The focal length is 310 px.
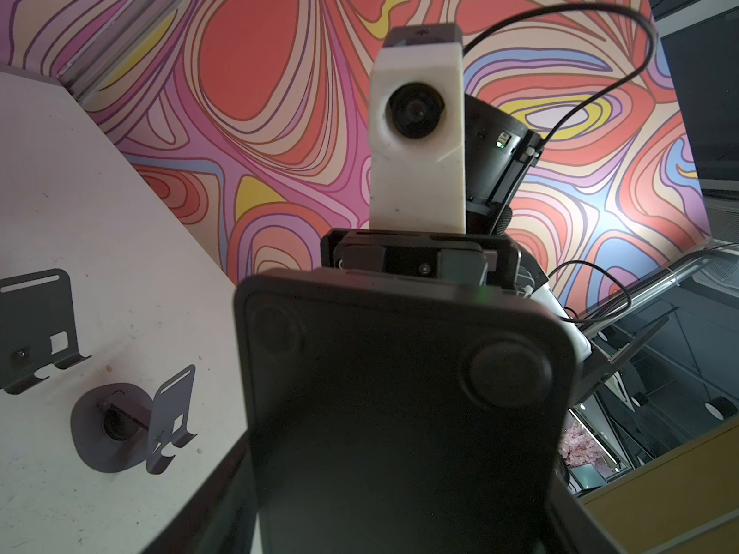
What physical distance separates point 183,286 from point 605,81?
85.2cm

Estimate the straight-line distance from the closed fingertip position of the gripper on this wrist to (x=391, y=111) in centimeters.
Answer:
11.1

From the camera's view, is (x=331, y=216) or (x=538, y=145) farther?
(x=331, y=216)

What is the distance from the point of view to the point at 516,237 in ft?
2.289

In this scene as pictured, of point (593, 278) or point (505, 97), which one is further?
point (593, 278)

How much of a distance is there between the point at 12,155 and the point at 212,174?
0.290 meters

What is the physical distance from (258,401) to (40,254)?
423mm

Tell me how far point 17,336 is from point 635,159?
971 millimetres

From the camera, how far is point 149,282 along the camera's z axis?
44.4 cm

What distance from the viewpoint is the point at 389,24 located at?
560 millimetres

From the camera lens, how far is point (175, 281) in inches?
19.37

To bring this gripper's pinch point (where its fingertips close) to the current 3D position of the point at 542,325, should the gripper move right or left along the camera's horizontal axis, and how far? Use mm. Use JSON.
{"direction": "right", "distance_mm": 35}

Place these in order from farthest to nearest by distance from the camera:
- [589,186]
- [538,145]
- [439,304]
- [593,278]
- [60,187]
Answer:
1. [593,278]
2. [589,186]
3. [60,187]
4. [538,145]
5. [439,304]

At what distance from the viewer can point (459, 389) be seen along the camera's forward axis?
66 millimetres

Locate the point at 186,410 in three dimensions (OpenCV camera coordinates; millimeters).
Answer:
(-200, 137, 335)

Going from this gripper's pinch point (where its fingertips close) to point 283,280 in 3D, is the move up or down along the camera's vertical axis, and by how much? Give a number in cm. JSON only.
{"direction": "up", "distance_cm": 4.8}

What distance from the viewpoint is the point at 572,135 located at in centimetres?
63.4

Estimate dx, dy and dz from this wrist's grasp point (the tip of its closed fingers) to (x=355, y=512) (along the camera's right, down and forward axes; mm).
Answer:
(-1, -4, -32)

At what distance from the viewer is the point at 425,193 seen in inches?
5.49

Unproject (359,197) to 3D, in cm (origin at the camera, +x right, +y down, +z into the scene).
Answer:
(-2.2, -15.7, 65.0)

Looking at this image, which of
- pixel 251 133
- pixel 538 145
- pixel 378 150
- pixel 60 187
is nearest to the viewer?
pixel 378 150

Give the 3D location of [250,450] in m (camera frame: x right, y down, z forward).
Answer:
(-0.032, 0.043, 0.082)

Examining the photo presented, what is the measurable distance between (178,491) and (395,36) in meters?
0.427

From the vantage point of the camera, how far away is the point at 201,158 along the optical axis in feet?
2.013

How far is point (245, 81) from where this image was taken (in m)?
0.576

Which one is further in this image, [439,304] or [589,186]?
[589,186]

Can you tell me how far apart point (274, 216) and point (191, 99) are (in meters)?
0.253
